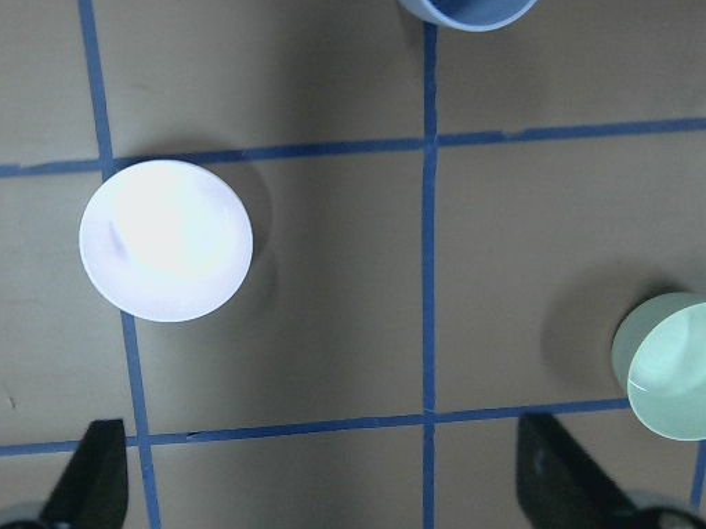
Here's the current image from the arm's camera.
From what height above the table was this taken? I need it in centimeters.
about 46.4 cm
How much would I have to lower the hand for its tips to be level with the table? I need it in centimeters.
about 32.5 cm
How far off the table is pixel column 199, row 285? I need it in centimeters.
about 1.6 cm
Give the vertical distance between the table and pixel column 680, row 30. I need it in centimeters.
about 0.0 cm
